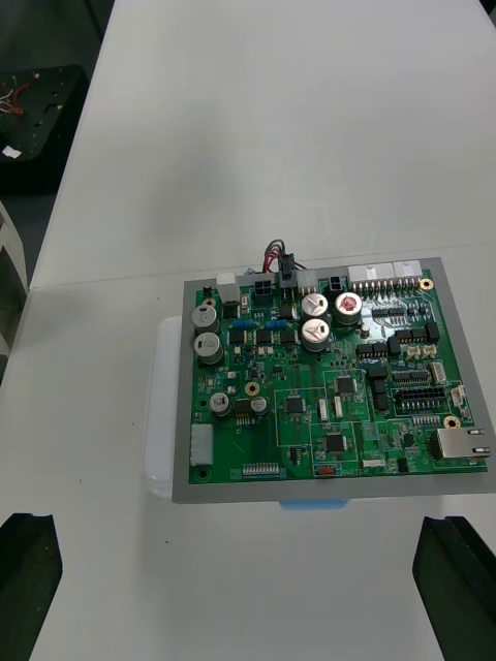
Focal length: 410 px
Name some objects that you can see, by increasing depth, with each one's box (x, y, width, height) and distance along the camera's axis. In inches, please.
1. gray rectangular tray: [173, 258, 323, 245], 9.0 in
2. green circuit board: [189, 278, 298, 206], 9.8 in
3. white plastic container: [142, 316, 40, 184], 11.8 in
4. black electronic device: [0, 65, 88, 130], 69.5 in

